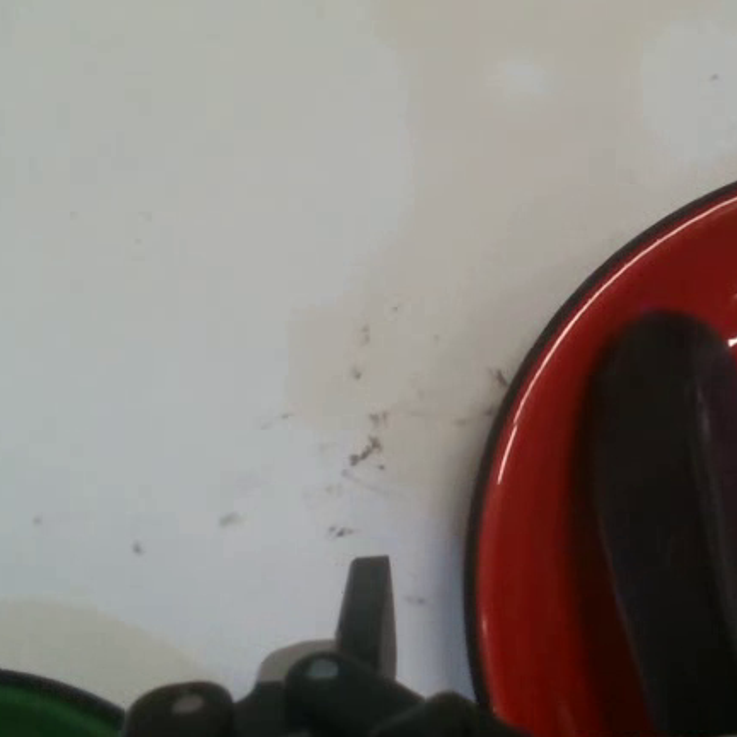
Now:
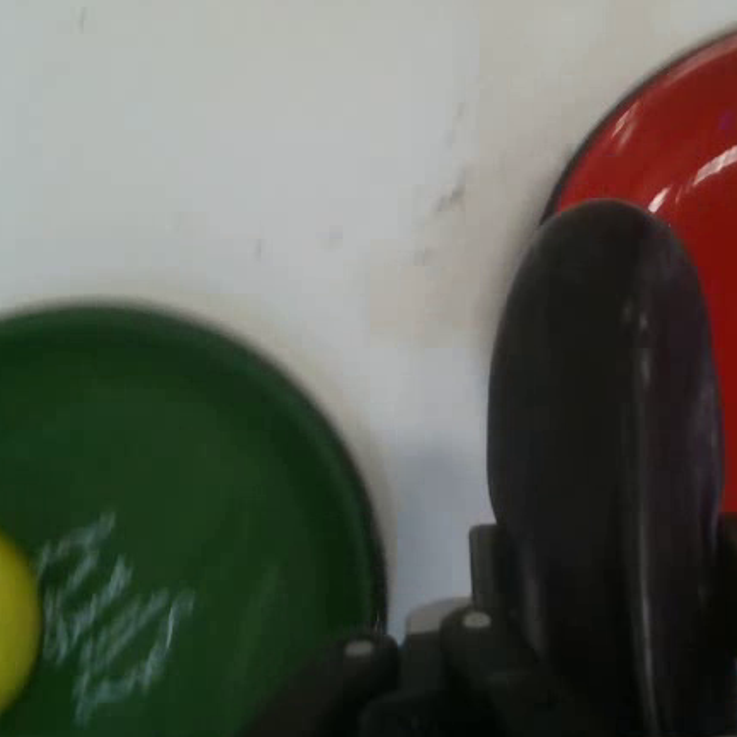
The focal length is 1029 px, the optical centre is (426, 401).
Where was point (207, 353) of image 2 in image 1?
[74, 730]
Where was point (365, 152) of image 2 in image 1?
[256, 413]
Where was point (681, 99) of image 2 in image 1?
[624, 319]
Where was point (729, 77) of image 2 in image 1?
[677, 283]
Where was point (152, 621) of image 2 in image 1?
out of view
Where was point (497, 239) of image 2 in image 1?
[427, 506]
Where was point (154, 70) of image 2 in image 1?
out of view
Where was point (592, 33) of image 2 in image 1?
[507, 233]
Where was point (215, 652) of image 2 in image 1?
out of view
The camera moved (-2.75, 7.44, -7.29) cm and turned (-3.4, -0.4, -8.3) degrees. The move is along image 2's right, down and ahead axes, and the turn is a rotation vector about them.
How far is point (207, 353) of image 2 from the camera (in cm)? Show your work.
In image 1: (74, 730)
Lens distortion: small
Corrected for the turn = (74, 730) rotated by (3.4, 0.4, 8.3) degrees = (49, 611)
Disparity in y = 611 − 353 = 258 px
Pixels from centre = 611 − 401 = 210 px
Depth = (focal length × move down − pixels from centre × move ahead) / disparity = (1029 × 7.44 − 210 × (-7.29)) / 258 = (7655.76 − (-1530.9)) / 258 = 9186.66 / 258 = 35.6 cm
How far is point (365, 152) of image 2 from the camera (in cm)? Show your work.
In image 1: (256, 413)
Lens distortion: small
Corrected for the turn = (256, 413) rotated by (3.4, 0.4, 8.3) degrees = (268, 328)
Disparity in y = 328 − 152 = 176 px
Pixels from centre = 328 − 401 = -73 px
Depth = (focal length × move down − pixels from centre × move ahead) / disparity = (1029 × 7.44 − (-73) × (-7.29)) / 176 = (7655.76 − 532.17) / 176 = 7123.59 / 176 = 40.5 cm
